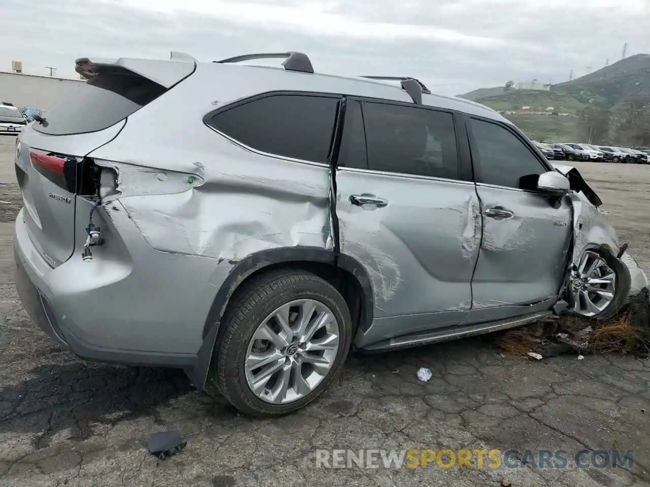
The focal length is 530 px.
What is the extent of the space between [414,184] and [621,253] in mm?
2587

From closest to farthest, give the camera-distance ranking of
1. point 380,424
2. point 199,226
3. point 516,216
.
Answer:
point 199,226 → point 380,424 → point 516,216

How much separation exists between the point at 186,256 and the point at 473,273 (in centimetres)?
191

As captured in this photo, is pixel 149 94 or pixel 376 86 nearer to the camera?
pixel 149 94

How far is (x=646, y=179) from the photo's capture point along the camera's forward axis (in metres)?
25.8

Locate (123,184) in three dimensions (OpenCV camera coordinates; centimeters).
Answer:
(-87, -25, 229)

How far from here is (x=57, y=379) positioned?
3.11 metres

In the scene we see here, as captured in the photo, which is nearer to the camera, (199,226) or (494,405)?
(199,226)

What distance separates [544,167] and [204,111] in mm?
2635

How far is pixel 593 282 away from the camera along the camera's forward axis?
445cm

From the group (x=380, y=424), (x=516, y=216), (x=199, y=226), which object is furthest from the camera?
(x=516, y=216)

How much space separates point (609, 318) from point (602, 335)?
447 mm

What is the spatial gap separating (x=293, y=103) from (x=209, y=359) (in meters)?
1.39

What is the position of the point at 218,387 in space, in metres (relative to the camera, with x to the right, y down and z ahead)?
(-0.54, 0.73, 2.68)

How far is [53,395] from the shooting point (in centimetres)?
294

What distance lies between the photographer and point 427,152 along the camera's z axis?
10.7 feet

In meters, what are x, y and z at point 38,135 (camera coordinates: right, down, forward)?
(-1.48, -0.56, 2.72)

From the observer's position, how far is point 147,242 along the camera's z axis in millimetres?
2291

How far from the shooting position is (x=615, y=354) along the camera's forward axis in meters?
4.05

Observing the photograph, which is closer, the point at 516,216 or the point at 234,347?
the point at 234,347

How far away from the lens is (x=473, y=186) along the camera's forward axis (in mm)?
3379

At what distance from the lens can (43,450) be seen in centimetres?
246

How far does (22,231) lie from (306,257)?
1634 millimetres
